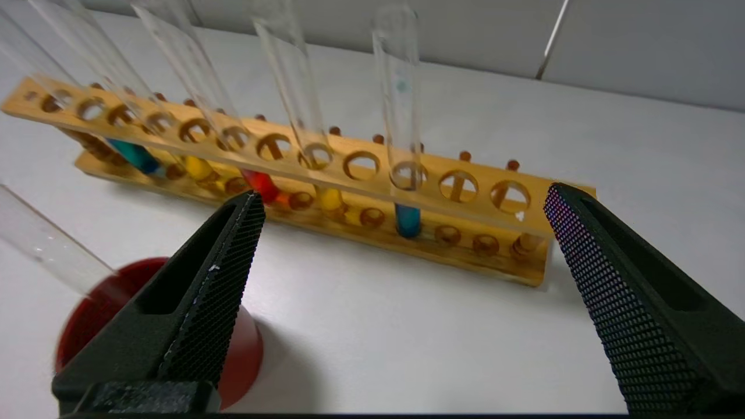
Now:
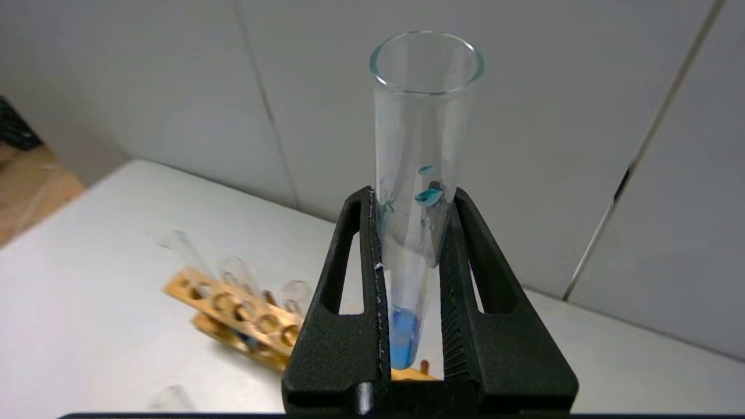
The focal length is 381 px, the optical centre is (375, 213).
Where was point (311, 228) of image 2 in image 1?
[221, 45]
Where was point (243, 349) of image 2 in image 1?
[149, 183]
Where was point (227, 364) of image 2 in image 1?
[136, 205]
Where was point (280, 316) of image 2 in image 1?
[177, 111]
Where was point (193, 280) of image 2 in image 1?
[45, 89]
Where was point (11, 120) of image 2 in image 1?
out of view
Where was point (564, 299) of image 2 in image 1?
[538, 78]
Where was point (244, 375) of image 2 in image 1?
[158, 212]
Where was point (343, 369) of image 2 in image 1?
on the gripper
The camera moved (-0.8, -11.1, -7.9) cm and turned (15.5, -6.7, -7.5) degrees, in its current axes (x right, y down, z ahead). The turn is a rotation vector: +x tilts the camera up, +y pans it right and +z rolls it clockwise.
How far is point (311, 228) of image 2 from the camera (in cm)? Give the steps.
Same point in image 1: (221, 45)
Lens distortion: small
With the camera's turn undone = (221, 45) rotated by (-15.5, 6.7, 7.5) degrees = (295, 147)
Parallax in y = 147 − 228 = -81 px
Pixels from centre = 147 − 213 = -66 px
Depth = (focal length × move down − pixels from centre × move ahead) ÷ parallax = (381 × (-11.1) − (-66) × (-7.9)) ÷ (-81) = (-4229.1 − 521.4) ÷ (-81) = -4750.5 ÷ (-81) = 58.6 cm
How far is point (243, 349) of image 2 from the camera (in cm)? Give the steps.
Same point in image 1: (149, 183)
Lens distortion: small
With the camera's turn undone = (149, 183) rotated by (-15.5, 6.7, 7.5) degrees = (203, 260)
Parallax in y = 260 − 349 = -89 px
Pixels from centre = 260 − 213 = 47 px
Depth = (focal length × move down − pixels from centre × move ahead) ÷ parallax = (381 × (-11.1) − 47 × (-7.9)) ÷ (-89) = (-4229.1 − (-371.3)) ÷ (-89) = -3857.8 ÷ (-89) = 43.3 cm
